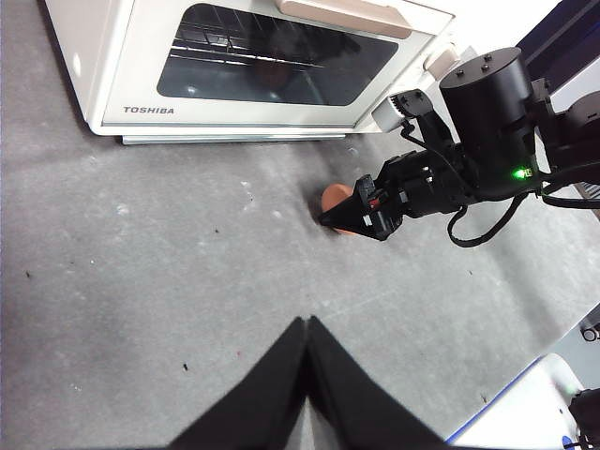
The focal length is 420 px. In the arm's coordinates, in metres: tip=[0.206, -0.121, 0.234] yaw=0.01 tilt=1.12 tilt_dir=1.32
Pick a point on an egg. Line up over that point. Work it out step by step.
Egg: pixel (335, 197)
Going straight down, the gripper lands: below the picture
Gap right in the picture ~ 0.126 m
Gap up in the picture ~ 0.258 m
Picture right, in the arm's axes = (cos(yaw), sin(yaw)) = (cos(0.01), sin(0.01)) = (1.000, 0.010)
Picture up, in the arm's axes = (-sin(yaw), cos(yaw)) = (-0.010, 1.000)
Move = gap right * picture right + gap up * picture up = 0.126 * (1.000, 0.010) + 0.258 * (-0.010, 1.000) = (0.123, 0.259) m
Goal = tip + move = (0.206, -0.121) + (0.123, 0.259) = (0.329, 0.138) m
Distance to move = sqrt(0.123**2 + 0.259**2) = 0.287 m
Already lined up (within 0.02 m)? 0.287 >= 0.02, so no
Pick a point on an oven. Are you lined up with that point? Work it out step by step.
Oven: pixel (123, 56)
Going straight down, the gripper lands: below the picture
Gap right in the picture ~ -0.094 m
Gap up in the picture ~ 0.215 m
Picture right, in the arm's axes = (cos(yaw), sin(yaw)) = (cos(0.01), sin(0.01)) = (1.000, 0.010)
Picture up, in the arm's axes = (-sin(yaw), cos(yaw)) = (-0.010, 1.000)
Move = gap right * picture right + gap up * picture up = -0.094 * (1.000, 0.010) + 0.215 * (-0.010, 1.000) = (-0.096, 0.214) m
Goal = tip + move = (0.206, -0.121) + (-0.096, 0.214) = (0.110, 0.093) m
Distance to move = sqrt((-0.096)**2 + 0.214**2) = 0.235 m
Lined up (within 0.02 m)? 0.235 >= 0.02, so no
